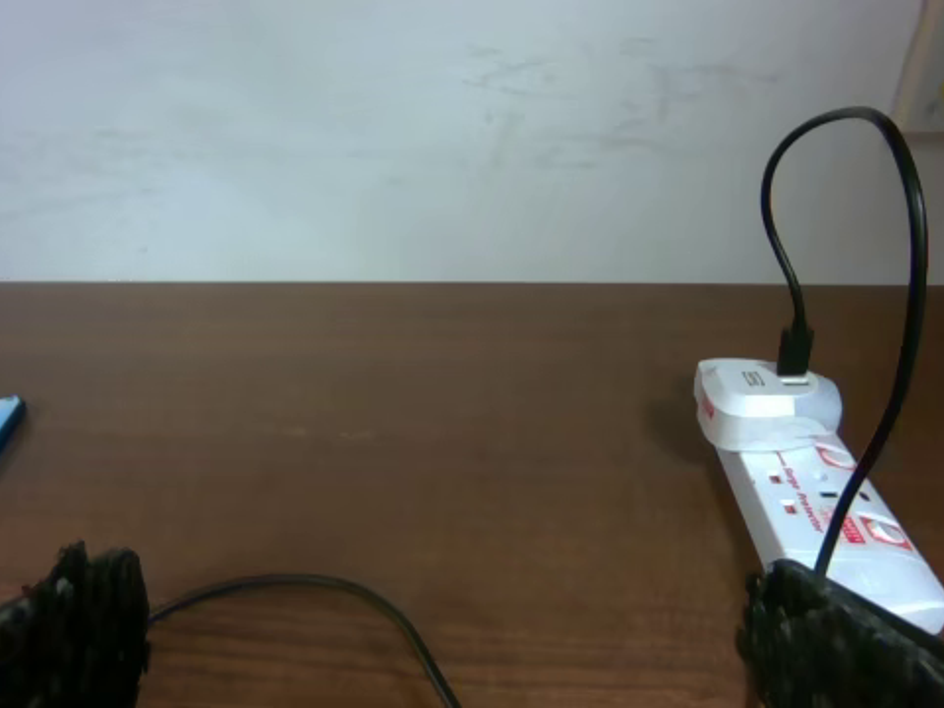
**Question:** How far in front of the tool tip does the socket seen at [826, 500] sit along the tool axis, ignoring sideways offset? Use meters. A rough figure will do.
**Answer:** 0.19 m

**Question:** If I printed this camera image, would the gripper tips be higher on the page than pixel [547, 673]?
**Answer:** Yes

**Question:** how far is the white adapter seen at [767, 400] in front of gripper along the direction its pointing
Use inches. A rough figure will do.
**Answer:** 9 in

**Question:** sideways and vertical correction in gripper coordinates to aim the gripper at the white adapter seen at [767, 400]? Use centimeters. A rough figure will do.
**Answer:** Right 16 cm; down 9 cm

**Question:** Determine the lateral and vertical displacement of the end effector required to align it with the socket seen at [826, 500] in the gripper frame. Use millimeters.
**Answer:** Right 183 mm; down 127 mm

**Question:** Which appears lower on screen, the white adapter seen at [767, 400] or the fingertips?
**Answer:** The fingertips

